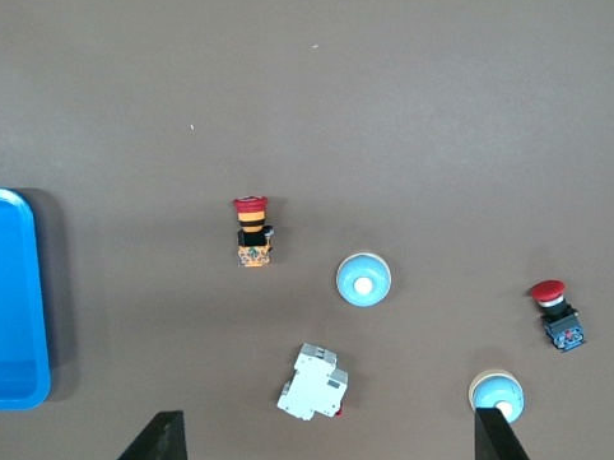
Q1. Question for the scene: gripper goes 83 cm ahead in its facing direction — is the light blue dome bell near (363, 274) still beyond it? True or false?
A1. false

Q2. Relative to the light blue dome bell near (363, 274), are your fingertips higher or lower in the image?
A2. lower

